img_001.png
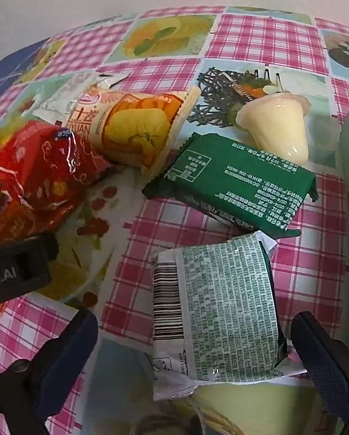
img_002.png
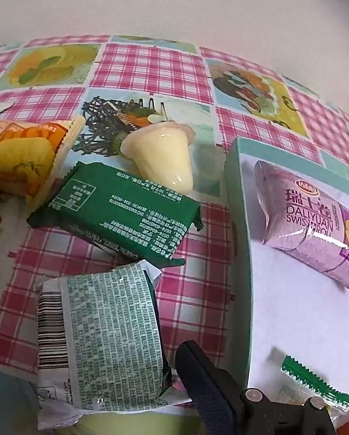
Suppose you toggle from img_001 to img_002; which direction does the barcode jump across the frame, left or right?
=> Left
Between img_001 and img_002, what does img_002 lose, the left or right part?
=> Left
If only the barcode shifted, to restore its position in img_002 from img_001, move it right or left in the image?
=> Left
